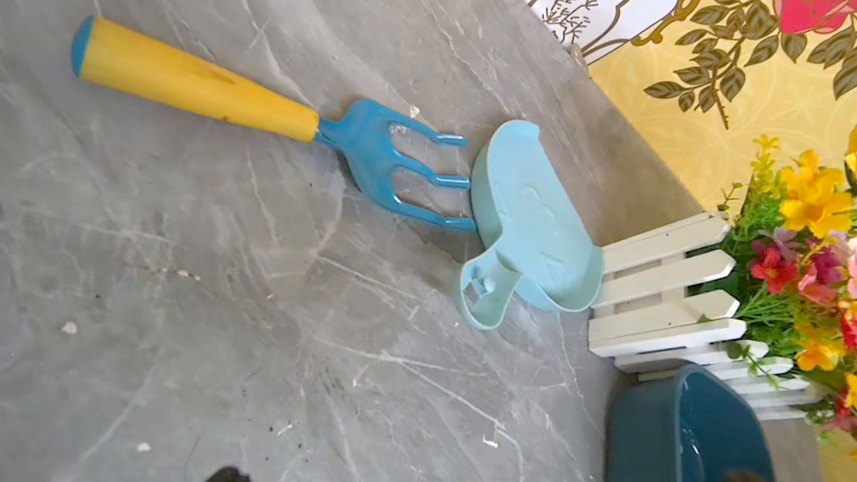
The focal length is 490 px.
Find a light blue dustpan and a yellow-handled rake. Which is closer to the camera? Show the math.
Light blue dustpan: at (538, 259), depth ≈ 38.6 cm
Yellow-handled rake: at (121, 59), depth ≈ 20.0 cm
Comparison: 20.0 < 38.6
Answer: yellow-handled rake
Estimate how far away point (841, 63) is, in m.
0.522
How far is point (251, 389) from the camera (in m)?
0.218
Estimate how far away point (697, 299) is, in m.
0.344
